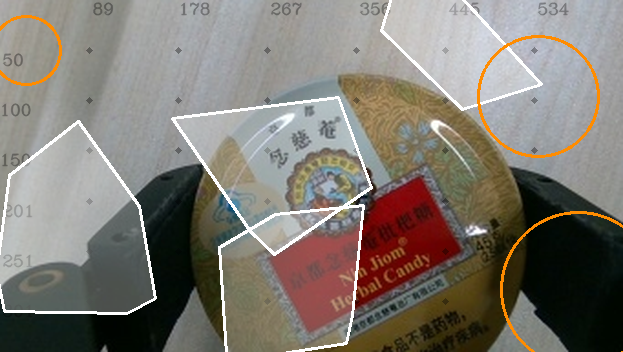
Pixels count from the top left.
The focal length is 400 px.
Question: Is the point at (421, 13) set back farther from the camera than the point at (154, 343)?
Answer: Yes.

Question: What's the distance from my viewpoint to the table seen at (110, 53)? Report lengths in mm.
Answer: Its depth is about 108 millimeters.

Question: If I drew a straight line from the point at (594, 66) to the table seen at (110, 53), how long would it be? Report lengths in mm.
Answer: roughly 131 millimeters

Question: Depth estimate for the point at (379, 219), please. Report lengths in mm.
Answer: Roughly 71 millimeters.

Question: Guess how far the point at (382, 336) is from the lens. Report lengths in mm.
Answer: Depth: 71 millimeters.

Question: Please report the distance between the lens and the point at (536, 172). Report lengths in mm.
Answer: I'd estimate 105 millimeters.

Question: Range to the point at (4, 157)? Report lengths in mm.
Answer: Estimated at 110 millimeters.

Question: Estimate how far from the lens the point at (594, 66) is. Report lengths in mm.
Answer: That's 103 millimeters.

